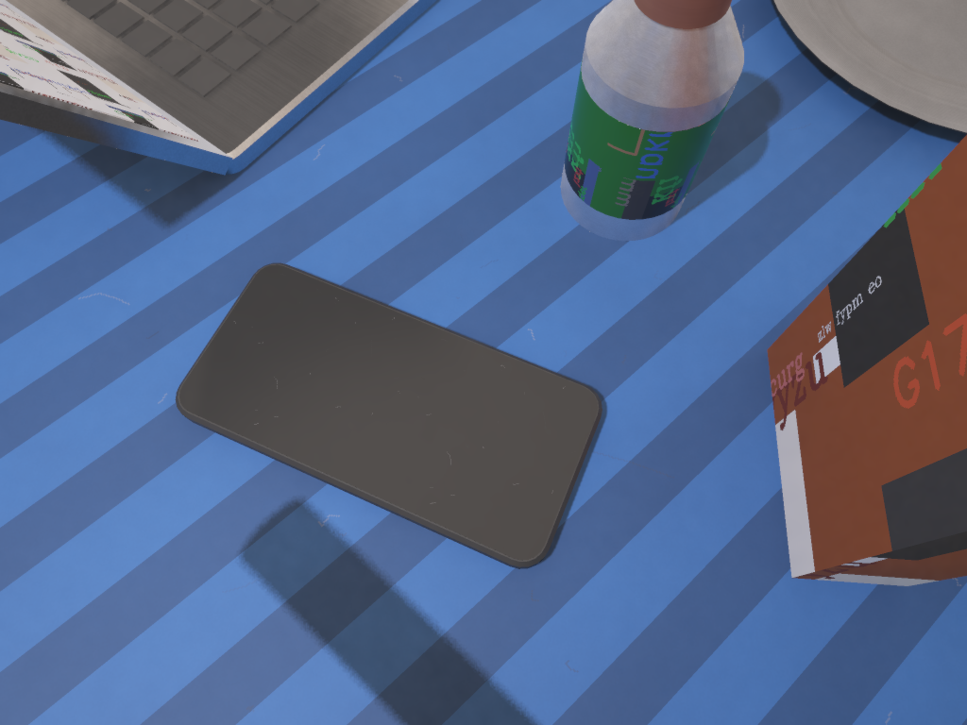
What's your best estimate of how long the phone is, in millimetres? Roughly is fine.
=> 143 mm
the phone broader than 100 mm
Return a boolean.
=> False
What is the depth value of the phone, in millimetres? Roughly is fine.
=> 244 mm
